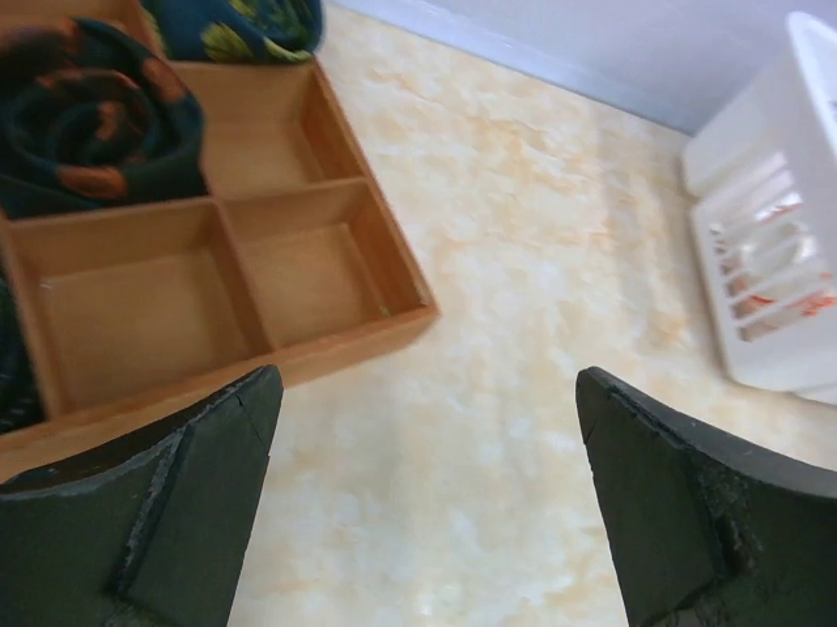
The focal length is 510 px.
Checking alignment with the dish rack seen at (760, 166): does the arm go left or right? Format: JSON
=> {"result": "right"}
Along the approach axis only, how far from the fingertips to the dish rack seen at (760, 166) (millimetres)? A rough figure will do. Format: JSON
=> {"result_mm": 270}
